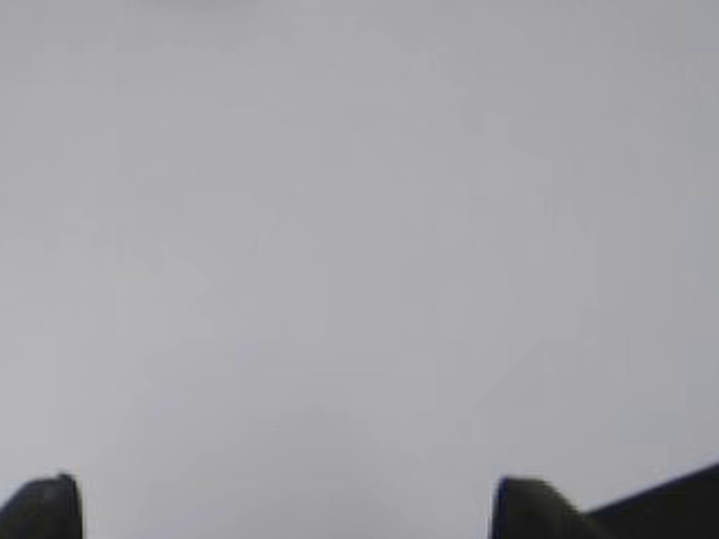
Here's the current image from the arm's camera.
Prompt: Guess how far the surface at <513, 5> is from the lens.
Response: 419mm.

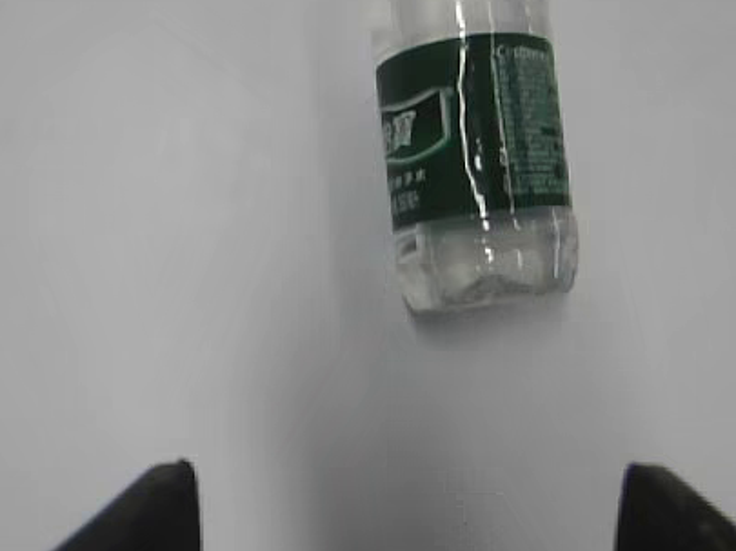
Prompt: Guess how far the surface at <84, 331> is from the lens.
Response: 312mm.

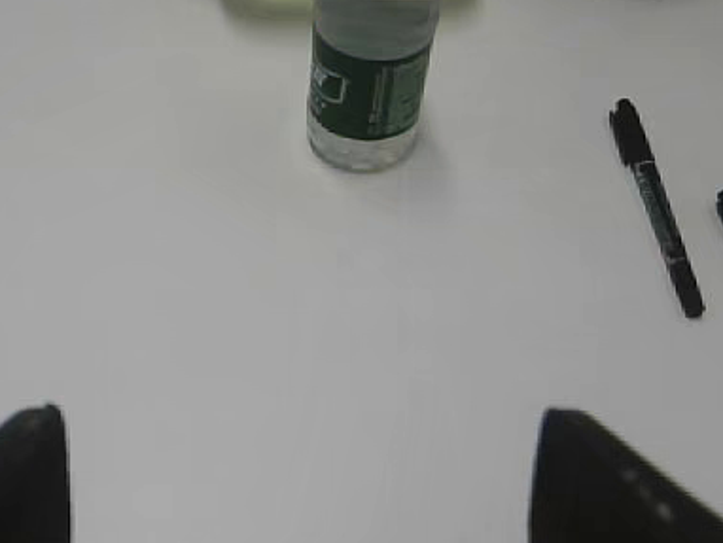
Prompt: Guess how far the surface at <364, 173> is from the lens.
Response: 490mm.

